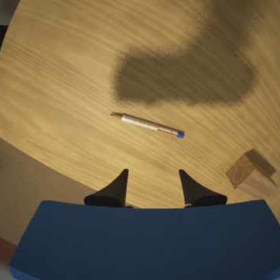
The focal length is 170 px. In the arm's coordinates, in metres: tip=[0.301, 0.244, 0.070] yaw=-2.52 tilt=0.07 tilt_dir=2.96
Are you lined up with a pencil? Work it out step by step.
Pencil: at (149, 125)
Where the gripper would land: (147, 127)
Offset right in the picture: about 0.002 m
Offset up in the picture: about 0.003 m
Picture right, in the arm's axes = (cos(yaw), sin(yaw)) = (cos(-2.52), sin(-2.52)) = (-0.813, -0.582)
Picture up, in the arm's axes = (-sin(yaw), cos(yaw)) = (0.582, -0.813)
Move = offset right * picture right + offset up * picture up = 0.002 * (-0.813, -0.582) + 0.003 * (0.582, -0.813) = (0.000, -0.004) m
Target = tip + move = (0.301, 0.244) + (0.000, -0.004) = (0.301, 0.240) m
Length of the move = sqrt(0.000^2 + (-0.004)^2) = 0.004 m
Lined up (within 0.02 m)? 0.004 < 0.02, so yes
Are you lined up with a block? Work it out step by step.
Block: at (251, 179)
Where the gripper would land: (147, 127)
Offset right in the picture: about 0.173 m
Offset up in the picture: about -0.073 m
Picture right, in the arm's axes = (cos(yaw), sin(yaw)) = (cos(-2.52), sin(-2.52)) = (-0.813, -0.582)
Picture up, in the arm's axes = (-sin(yaw), cos(yaw)) = (0.582, -0.813)
Move = offset right * picture right + offset up * picture up = 0.173 * (-0.813, -0.582) + (-0.073) * (0.582, -0.813) = (-0.183, -0.041) m
Target = tip + move = (0.301, 0.244) + (-0.183, -0.041) = (0.118, 0.203) m
Length of the move = sqrt((-0.183)^2 + (-0.041)^2) = 0.188 m
Lined up (within 0.02 m)? 0.188 >= 0.02, so no
